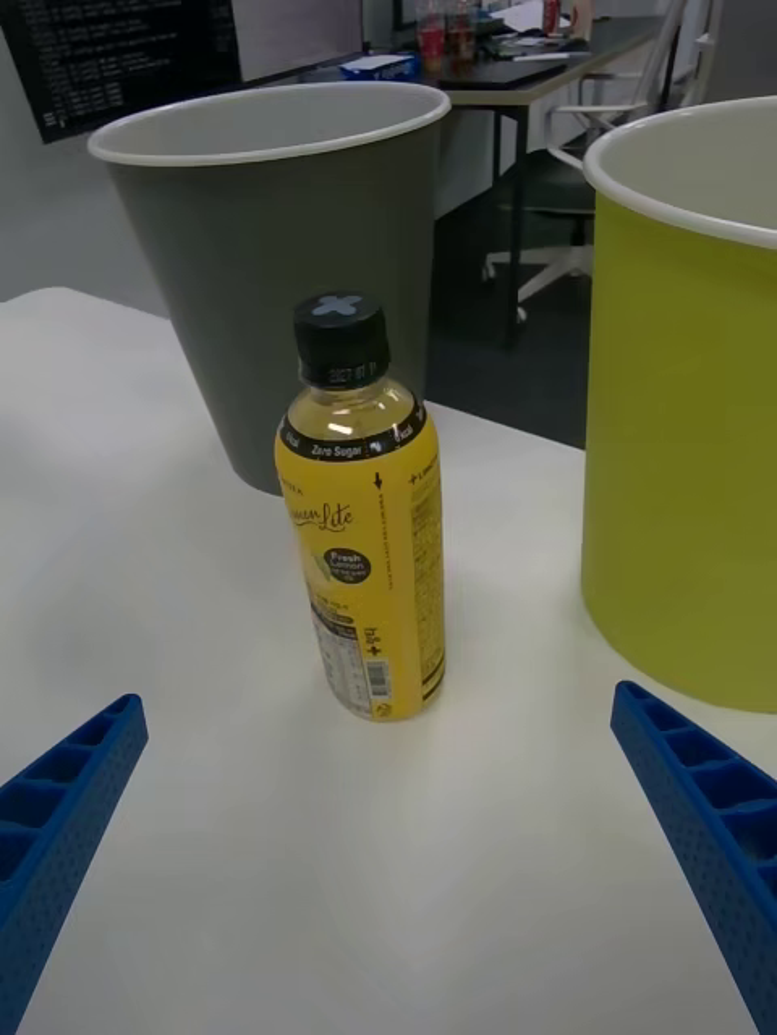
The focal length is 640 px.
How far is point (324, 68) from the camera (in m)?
1.758
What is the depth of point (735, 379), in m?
0.203
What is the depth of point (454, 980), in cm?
24.0
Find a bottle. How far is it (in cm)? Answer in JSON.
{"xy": [360, 473], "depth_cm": 21.8}
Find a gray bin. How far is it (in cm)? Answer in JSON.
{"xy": [230, 217], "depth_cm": 31.4}
